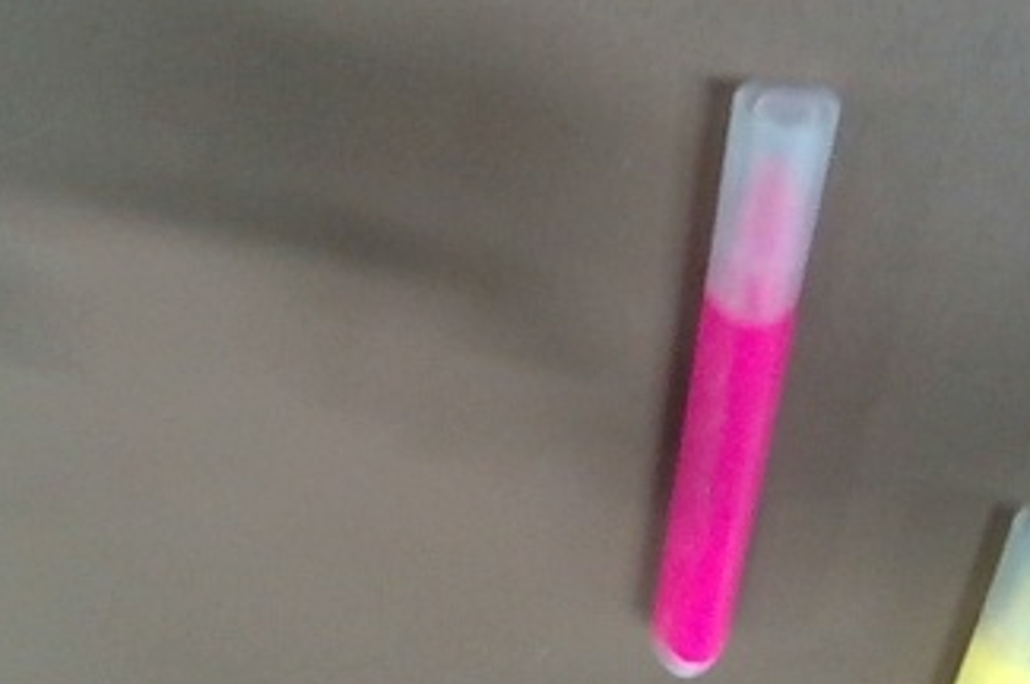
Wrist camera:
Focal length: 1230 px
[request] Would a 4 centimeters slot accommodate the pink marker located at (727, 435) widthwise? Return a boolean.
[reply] True
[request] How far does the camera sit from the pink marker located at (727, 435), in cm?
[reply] 21.3
